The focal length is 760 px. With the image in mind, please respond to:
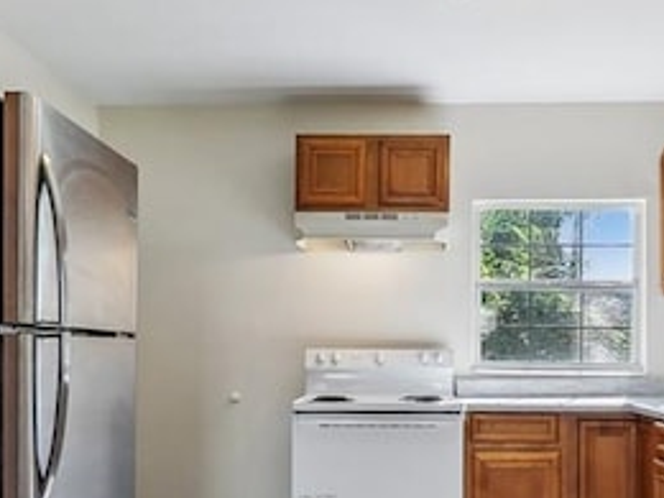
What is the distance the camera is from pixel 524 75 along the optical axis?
383 cm

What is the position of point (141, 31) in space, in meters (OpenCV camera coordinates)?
(-0.80, -0.91, 3.52)

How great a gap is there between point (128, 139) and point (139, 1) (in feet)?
4.51

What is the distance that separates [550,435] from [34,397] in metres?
2.37

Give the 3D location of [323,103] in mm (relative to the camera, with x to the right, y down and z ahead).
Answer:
(-30, -772, 4326)

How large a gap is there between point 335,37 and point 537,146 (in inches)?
54.1

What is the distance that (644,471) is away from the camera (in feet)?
10.7

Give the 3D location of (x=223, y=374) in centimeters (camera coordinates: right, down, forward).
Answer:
(-60, 72, 425)

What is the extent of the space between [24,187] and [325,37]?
6.06 ft

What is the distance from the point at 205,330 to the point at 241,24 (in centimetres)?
169

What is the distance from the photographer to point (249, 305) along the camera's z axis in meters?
4.28

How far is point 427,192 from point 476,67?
0.63m

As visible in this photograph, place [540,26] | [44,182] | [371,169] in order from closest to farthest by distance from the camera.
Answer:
[44,182] < [540,26] < [371,169]

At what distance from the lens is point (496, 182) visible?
4.20m

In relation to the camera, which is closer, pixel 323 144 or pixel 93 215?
pixel 93 215

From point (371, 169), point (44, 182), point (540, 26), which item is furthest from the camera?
point (371, 169)

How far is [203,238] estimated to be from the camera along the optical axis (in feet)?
14.3

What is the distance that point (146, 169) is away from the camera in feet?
14.6

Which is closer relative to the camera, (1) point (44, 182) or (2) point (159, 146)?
(1) point (44, 182)

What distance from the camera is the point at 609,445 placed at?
3.39 metres

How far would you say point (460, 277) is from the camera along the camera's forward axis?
164 inches

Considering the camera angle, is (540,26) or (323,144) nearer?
(540,26)

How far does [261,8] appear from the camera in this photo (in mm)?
3244
